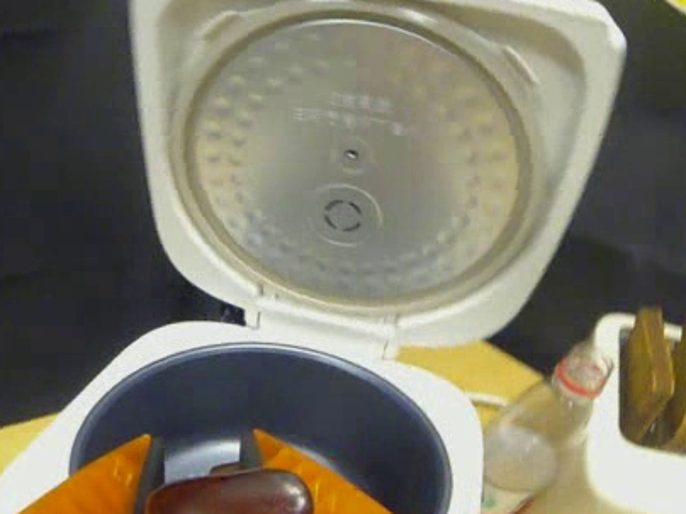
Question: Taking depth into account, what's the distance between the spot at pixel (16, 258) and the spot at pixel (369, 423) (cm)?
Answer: around 87.2 centimeters

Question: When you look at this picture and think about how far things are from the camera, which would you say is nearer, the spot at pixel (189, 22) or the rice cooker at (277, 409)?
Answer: the spot at pixel (189, 22)

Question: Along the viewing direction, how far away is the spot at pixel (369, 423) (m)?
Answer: around 0.288 meters

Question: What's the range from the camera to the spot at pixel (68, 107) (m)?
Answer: around 0.756 meters

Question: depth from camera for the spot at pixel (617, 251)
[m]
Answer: around 0.541 meters

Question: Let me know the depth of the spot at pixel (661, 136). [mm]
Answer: around 466 millimeters

